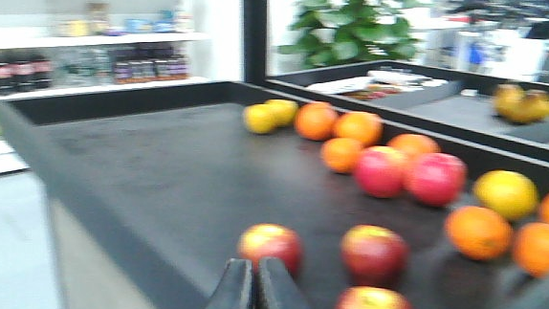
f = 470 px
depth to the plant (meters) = 2.71
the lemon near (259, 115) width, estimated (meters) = 0.08
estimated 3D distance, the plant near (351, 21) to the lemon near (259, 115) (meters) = 1.77
